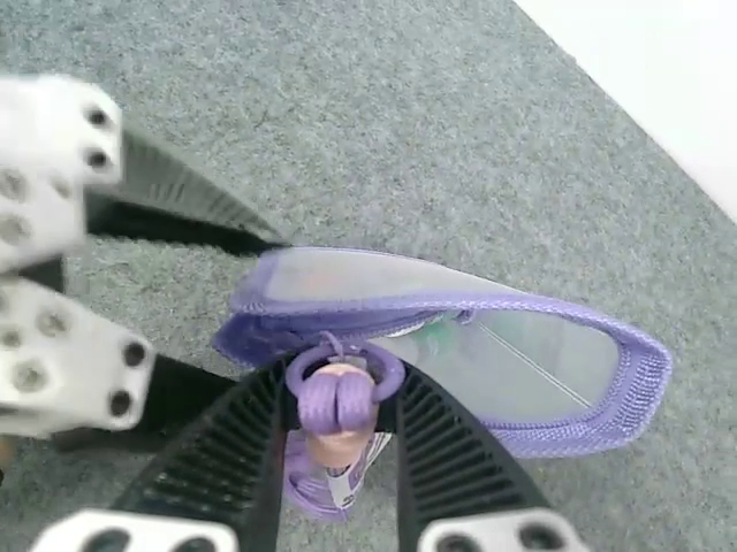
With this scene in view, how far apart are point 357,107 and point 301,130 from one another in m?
0.049

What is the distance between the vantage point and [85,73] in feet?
1.136

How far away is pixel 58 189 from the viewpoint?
0.106m

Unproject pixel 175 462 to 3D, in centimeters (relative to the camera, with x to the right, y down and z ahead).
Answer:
(-3.3, 3.0, 8.4)

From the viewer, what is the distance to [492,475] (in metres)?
0.088

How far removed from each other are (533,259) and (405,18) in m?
0.226

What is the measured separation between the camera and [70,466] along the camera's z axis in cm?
26.4

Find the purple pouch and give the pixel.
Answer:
(461,344)

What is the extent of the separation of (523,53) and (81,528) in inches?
18.44

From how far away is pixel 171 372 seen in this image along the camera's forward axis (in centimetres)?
12.5

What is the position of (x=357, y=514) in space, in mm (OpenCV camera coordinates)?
(-12, 131, 286)

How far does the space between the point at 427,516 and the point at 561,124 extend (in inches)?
15.96

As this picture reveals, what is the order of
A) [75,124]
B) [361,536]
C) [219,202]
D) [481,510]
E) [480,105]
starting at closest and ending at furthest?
[481,510] < [75,124] < [219,202] < [361,536] < [480,105]

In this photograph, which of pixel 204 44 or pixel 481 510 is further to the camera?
pixel 204 44

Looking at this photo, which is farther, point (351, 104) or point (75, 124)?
point (351, 104)

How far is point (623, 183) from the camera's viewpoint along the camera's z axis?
16.43 inches

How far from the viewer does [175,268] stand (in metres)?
0.312

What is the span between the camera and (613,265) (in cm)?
38.6
